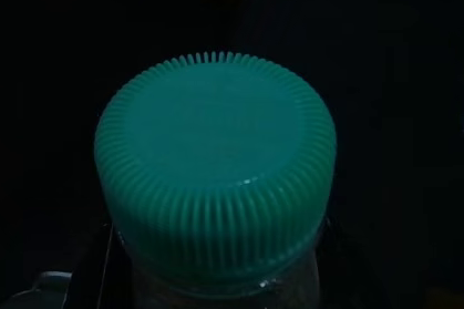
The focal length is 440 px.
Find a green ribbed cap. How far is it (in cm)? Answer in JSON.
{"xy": [217, 142], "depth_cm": 6.2}
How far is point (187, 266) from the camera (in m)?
0.06
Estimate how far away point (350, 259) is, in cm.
7.6
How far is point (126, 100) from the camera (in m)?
0.07
